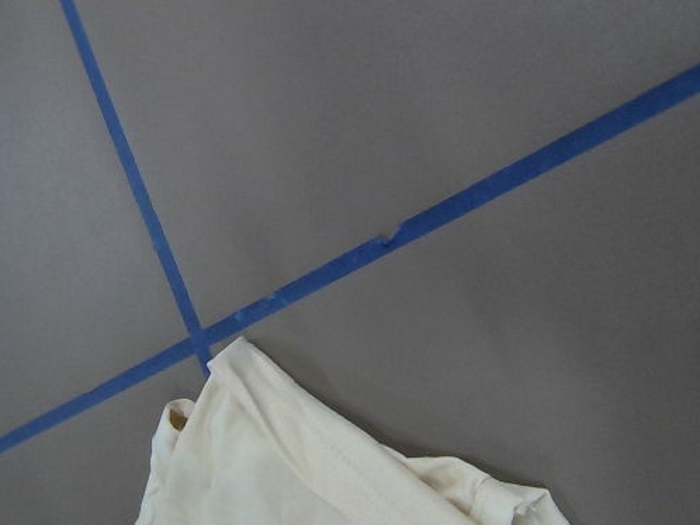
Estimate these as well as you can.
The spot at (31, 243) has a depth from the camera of 42.7 centimeters.
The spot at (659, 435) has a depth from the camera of 25.4 centimeters.
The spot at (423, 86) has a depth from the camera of 29.2 centimeters.
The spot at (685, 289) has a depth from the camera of 24.6 centimeters.
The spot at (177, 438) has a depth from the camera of 35.4 centimeters.
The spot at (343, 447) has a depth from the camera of 31.5 centimeters.
